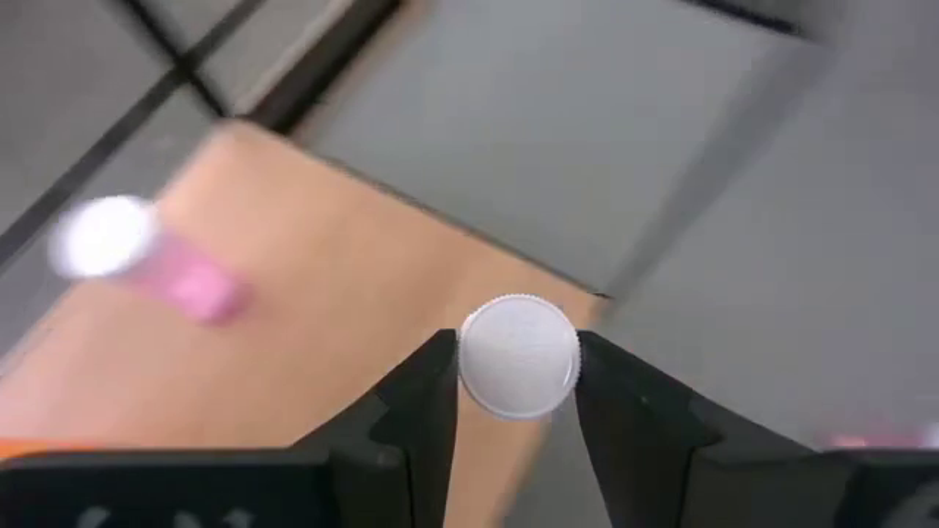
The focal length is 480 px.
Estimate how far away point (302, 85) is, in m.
0.278
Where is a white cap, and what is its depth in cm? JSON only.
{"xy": [520, 345], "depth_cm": 10.9}
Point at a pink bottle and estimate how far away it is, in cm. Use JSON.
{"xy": [112, 242], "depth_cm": 13.8}
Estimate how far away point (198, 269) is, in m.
0.170
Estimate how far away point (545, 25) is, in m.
0.313
